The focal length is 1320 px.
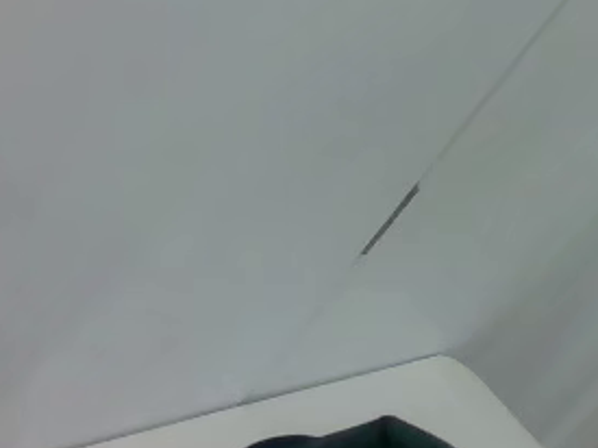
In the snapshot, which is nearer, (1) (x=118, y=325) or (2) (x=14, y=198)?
(2) (x=14, y=198)

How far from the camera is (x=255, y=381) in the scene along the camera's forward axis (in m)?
0.65

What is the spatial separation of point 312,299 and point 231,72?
21.2 cm

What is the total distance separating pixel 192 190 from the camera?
470mm

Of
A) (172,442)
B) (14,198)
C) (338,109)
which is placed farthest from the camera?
(172,442)

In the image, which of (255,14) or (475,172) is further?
(475,172)

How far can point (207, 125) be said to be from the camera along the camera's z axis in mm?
444

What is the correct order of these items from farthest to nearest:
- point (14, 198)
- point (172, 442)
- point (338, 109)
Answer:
point (172, 442)
point (338, 109)
point (14, 198)

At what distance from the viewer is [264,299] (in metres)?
0.58

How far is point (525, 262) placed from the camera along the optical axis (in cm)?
81.2

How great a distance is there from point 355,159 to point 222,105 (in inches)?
4.32

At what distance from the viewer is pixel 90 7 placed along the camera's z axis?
0.36m

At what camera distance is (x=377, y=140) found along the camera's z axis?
54.0cm

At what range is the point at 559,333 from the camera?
1036mm

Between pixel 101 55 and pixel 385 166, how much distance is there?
0.683 feet

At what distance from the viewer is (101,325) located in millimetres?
501

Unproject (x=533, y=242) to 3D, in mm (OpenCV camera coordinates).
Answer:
(143, 11, 798)

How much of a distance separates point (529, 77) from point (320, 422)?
22.0 centimetres

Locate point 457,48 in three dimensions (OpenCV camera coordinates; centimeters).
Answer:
(6.3, -7.0, 52.5)

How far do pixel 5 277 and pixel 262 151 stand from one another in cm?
10.4

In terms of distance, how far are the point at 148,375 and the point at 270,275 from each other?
0.218 feet

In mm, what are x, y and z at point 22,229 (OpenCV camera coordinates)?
(-85, 2, 418)
